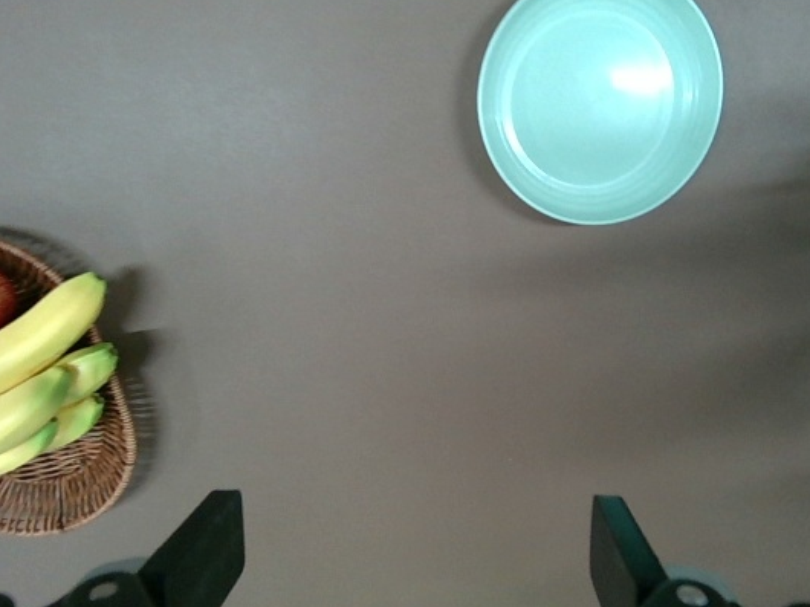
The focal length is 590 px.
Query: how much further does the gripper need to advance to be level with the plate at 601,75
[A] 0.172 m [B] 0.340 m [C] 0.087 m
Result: B
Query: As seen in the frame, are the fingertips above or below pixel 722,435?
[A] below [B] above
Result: A
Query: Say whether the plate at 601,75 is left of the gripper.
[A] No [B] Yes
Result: A
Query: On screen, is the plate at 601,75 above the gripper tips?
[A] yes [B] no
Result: A
